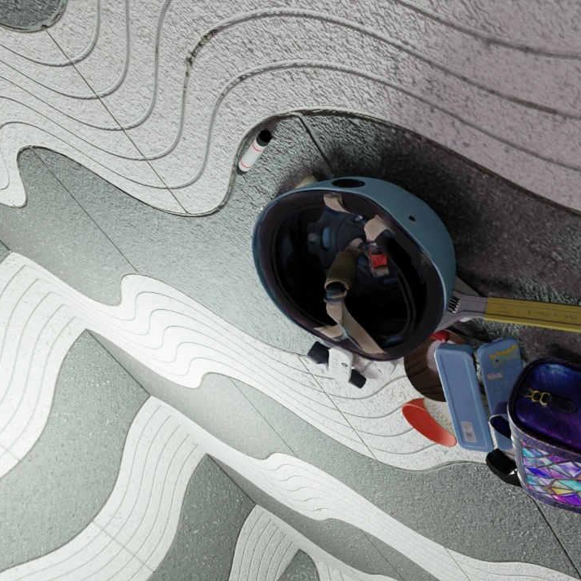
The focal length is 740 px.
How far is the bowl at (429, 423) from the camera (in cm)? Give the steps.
Edge pixels: (410, 400), (448, 447)
Physical span ≈ 11.3 cm
Span in pixels = √((448 - 410)² + (447 - 400)²) = 60 px
Depth = focal length · physical span / span in pixels = 740 · 11.3 / 60 = 139.4 cm
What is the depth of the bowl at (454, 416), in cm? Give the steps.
Edge pixels: (425, 436), (493, 436)
Physical span ≈ 11.2 cm
Span in pixels = 493 - 425 = 68 px
Depth = focal length · physical span / span in pixels = 740 · 11.2 / 68 = 121.9 cm
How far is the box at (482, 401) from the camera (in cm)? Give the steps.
Edge pixels: (486, 343), (486, 453)
Physical span ≈ 16.1 cm
Span in pixels = 453 - 343 = 110 px
Depth = focal length · physical span / span in pixels = 740 · 16.1 / 110 = 108.3 cm
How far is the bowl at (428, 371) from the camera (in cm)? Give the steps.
Edge pixels: (449, 330), (424, 397)
Physical span ≈ 11.1 cm
Span in pixels = √((449 - 424)² + (397 - 330)²) = 72 px
Depth = focal length · physical span / span in pixels = 740 · 11.1 / 72 = 114.1 cm
